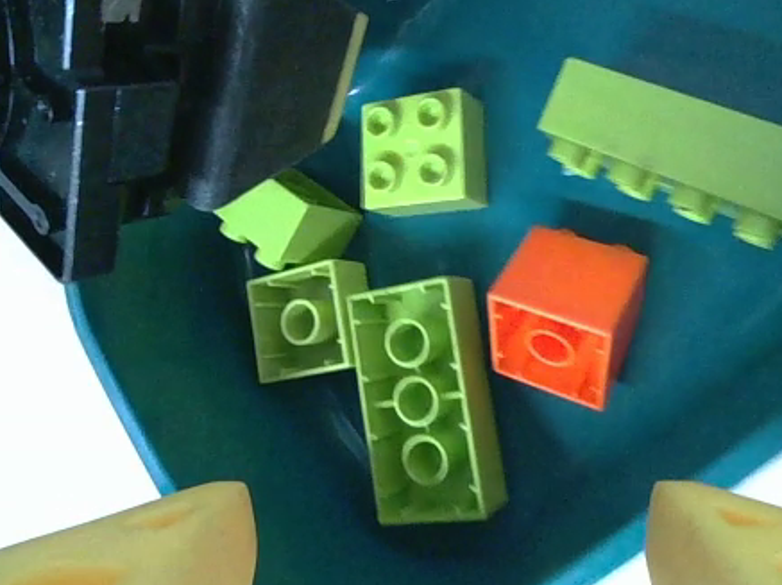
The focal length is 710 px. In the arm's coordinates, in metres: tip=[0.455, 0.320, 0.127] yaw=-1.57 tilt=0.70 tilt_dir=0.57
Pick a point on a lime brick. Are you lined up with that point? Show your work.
Lime brick: pixel (423, 140)
Spot straight below the gripper: (610, 425)
Error right in the picture ≈ -0.045 m
Error up in the picture ≈ 0.078 m
Picture right, in the arm's axes = (cos(yaw), sin(yaw)) = (cos(-1.57), sin(-1.57)) = (0.001, -1.000)
Picture up, in the arm's axes = (-sin(yaw), cos(yaw)) = (1.000, 0.001)
Move = error right × picture right + error up × picture up = -0.045 × (0.001, -1.000) + 0.078 × (1.000, 0.001) = (0.078, 0.045) m
New position = tip + move = (0.455, 0.320) + (0.078, 0.045) = (0.533, 0.365) m
Distance to move = √(0.078² + 0.045²) = 0.090 m
Lined up (within 0.02 m)? 0.090 ≥ 0.02, so no
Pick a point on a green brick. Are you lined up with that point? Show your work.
Green brick: pixel (423, 385)
Spot straight below the gripper: (610, 425)
Error right in the picture ≈ -0.048 m
Error up in the picture ≈ 0.011 m
Picture right, in the arm's axes = (cos(yaw), sin(yaw)) = (cos(-1.57), sin(-1.57)) = (0.001, -1.000)
Picture up, in the arm's axes = (-sin(yaw), cos(yaw)) = (1.000, 0.001)
Move = error right × picture right + error up × picture up = -0.048 × (0.001, -1.000) + 0.011 × (1.000, 0.001) = (0.011, 0.048) m
New position = tip + move = (0.455, 0.320) + (0.011, 0.048) = (0.466, 0.368) m
Distance to move = √(0.011² + 0.048²) = 0.049 m
Lined up (within 0.02 m)? 0.049 ≥ 0.02, so no
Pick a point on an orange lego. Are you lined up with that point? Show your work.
Orange lego: pixel (566, 296)
Spot straight below the gripper: (610, 425)
Error right in the picture ≈ -0.004 m
Error up in the picture ≈ 0.034 m
Picture right, in the arm's axes = (cos(yaw), sin(yaw)) = (cos(-1.57), sin(-1.57)) = (0.001, -1.000)
Picture up, in the arm's axes = (-sin(yaw), cos(yaw)) = (1.000, 0.001)
Move = error right × picture right + error up × picture up = -0.004 × (0.001, -1.000) + 0.034 × (1.000, 0.001) = (0.034, 0.004) m
New position = tip + move = (0.455, 0.320) + (0.034, 0.004) = (0.489, 0.324) m
Distance to move = √(0.034² + 0.004²) = 0.034 m
Lined up (within 0.02 m)? 0.034 ≥ 0.02, so no
